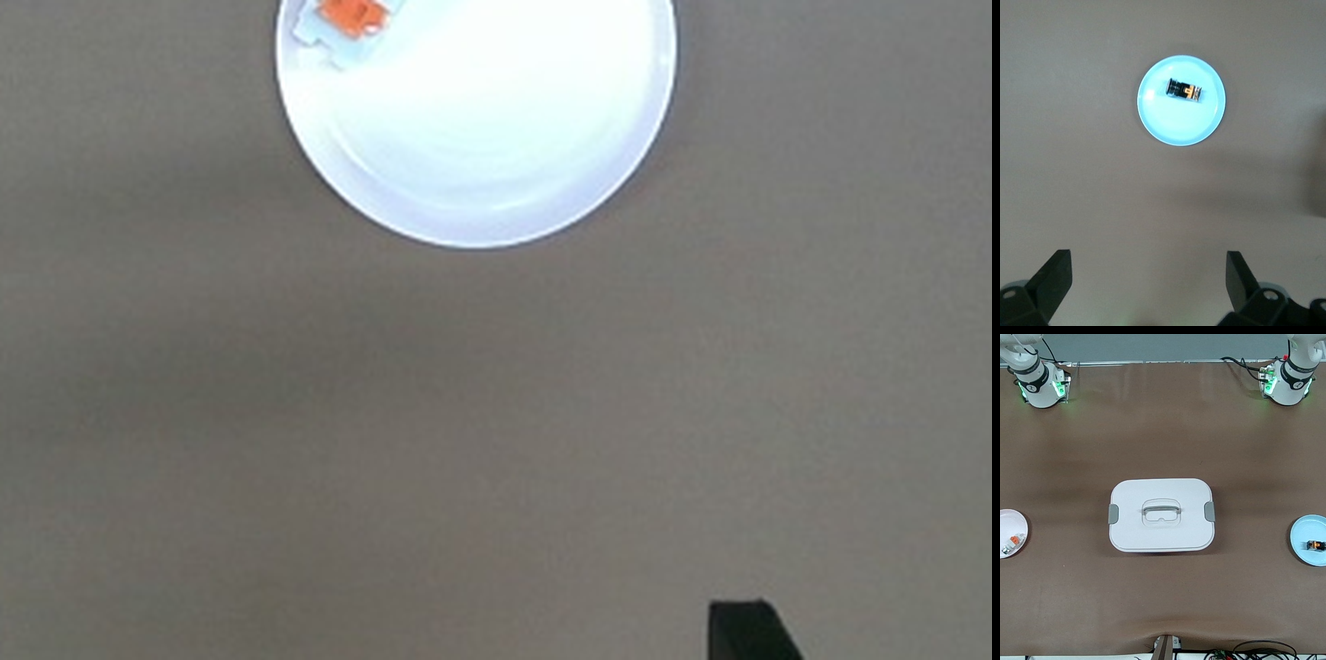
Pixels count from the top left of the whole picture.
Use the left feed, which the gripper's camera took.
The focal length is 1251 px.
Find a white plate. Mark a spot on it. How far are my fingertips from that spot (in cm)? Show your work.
Where the fingertips would meet: at (340, 630), depth ≈ 16.4 cm
White plate: at (529, 87), depth ≈ 58.7 cm
Ahead = object depth − fingertip depth = 58.7 − 16.4 = 42.3 cm
Right of the fingertips ≈ 6.1 cm
Down from the fingertips ≈ -10.1 cm
Straight-line distance = √(ahead² + right² + down²) = √(42.3² + 6.1² + (-10.1)²) = 43.9 cm
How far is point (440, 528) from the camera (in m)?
0.63
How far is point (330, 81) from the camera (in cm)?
59.0
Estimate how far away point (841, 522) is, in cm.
61.4
